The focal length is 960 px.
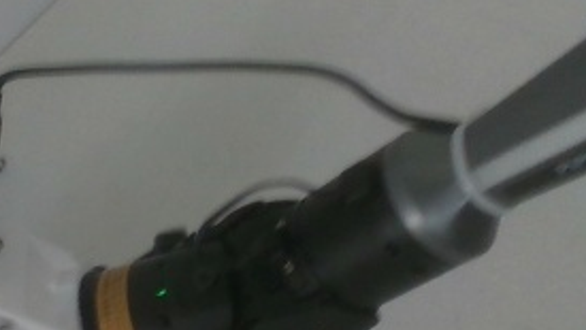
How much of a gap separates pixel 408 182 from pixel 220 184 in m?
0.30

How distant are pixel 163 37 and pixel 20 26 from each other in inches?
4.52

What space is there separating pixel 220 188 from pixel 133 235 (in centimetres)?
6.9

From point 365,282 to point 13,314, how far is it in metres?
0.15

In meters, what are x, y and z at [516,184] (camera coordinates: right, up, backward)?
(0.079, -0.007, -0.360)

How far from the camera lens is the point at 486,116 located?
14.60 inches

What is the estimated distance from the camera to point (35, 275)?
0.41 m

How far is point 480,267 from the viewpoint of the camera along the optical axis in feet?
2.02

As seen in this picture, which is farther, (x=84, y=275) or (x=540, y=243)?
(x=540, y=243)

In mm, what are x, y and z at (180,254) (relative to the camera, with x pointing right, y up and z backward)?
(-51, -41, -435)

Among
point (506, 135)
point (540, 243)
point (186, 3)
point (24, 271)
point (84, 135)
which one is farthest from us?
point (186, 3)

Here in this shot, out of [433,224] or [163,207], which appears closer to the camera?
[433,224]

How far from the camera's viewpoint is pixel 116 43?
2.483 feet

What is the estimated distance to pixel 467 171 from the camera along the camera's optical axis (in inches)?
14.48

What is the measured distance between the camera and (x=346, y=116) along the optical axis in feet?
2.28

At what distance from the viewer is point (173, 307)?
0.42 m

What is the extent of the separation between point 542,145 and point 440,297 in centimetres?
26.9

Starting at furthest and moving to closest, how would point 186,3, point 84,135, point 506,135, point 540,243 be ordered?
1. point 186,3
2. point 84,135
3. point 540,243
4. point 506,135

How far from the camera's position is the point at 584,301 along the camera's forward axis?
0.60 m

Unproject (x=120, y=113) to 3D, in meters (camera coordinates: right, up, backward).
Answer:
(-0.128, 0.038, -0.709)

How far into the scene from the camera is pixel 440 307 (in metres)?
0.60

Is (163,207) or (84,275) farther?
(163,207)

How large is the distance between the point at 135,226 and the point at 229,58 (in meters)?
0.17
